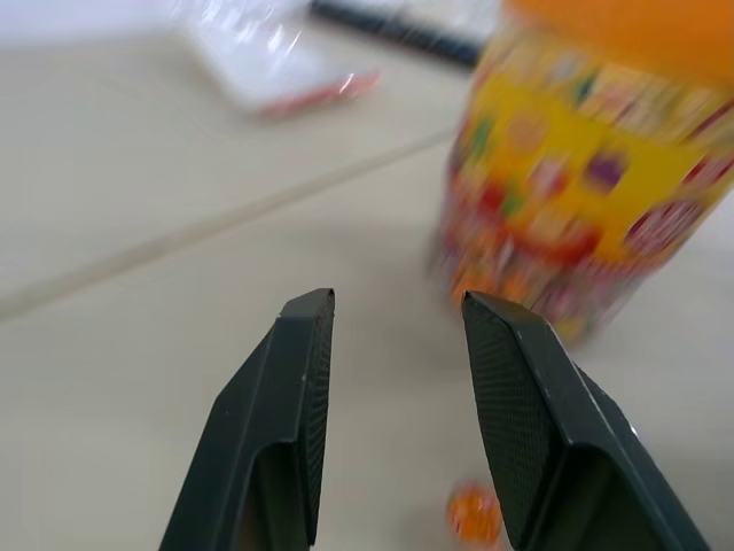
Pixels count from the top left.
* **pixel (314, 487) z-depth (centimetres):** 6.9
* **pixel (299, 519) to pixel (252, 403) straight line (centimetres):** 1.9
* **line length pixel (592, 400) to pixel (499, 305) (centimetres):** 2.8
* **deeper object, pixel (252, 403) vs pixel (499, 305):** pixel (499, 305)
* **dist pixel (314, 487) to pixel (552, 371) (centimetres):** 4.0
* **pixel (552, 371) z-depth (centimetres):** 6.6
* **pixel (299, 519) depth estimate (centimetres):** 6.6
